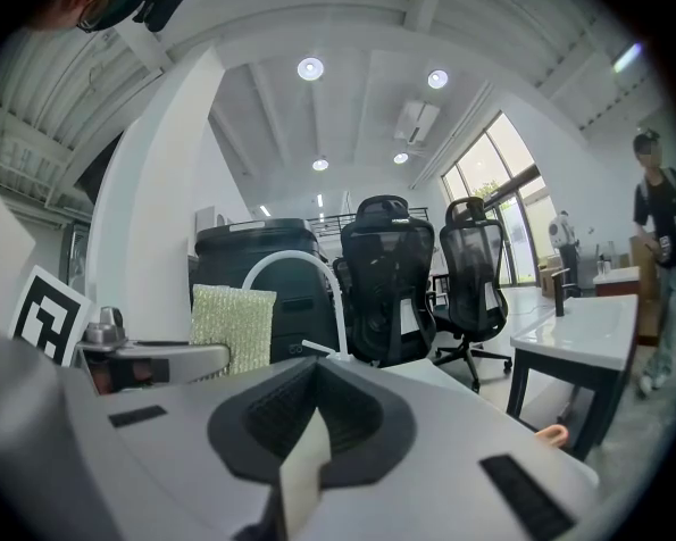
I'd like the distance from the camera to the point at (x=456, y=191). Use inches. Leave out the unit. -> 194.5
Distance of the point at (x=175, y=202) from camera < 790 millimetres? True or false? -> true
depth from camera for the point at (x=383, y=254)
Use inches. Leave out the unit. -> 30.4
